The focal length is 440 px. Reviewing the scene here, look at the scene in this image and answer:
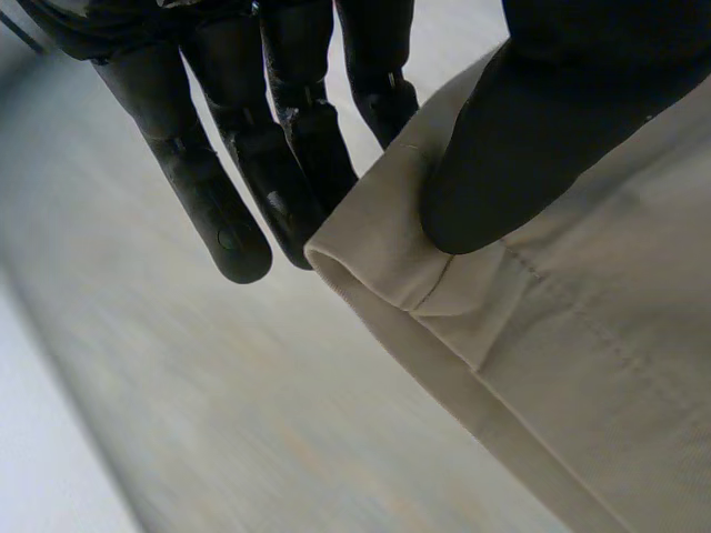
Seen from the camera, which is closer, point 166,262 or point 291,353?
point 291,353

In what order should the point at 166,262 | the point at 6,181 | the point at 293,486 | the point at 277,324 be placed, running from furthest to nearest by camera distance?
1. the point at 6,181
2. the point at 166,262
3. the point at 277,324
4. the point at 293,486

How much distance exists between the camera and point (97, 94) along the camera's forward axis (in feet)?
3.412

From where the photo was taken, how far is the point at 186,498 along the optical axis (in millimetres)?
575

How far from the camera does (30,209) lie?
93.2 cm

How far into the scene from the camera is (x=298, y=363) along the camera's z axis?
0.607 m

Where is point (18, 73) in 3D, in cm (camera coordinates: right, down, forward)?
(-89.8, -52.2, 115.0)

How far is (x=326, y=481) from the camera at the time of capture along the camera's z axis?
20.95 inches

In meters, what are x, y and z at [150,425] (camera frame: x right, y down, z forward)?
(-0.302, 0.228, 0.634)

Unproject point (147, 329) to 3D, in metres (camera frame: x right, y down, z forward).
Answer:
(-0.342, 0.096, 0.709)

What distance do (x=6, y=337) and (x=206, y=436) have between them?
476mm

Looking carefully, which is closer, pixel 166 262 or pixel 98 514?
pixel 98 514

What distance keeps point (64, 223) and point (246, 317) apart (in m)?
0.504

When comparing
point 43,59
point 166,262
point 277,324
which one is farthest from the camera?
point 43,59

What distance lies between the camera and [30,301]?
0.815 meters

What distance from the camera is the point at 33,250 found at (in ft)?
2.857

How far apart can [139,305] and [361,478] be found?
0.470m

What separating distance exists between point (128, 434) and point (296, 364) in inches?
10.96

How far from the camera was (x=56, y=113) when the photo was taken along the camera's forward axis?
1.058 meters

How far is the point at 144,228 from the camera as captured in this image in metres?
0.806

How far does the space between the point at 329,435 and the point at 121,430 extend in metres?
0.330

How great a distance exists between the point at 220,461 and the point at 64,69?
44.01 inches

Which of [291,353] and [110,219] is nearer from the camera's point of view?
[291,353]
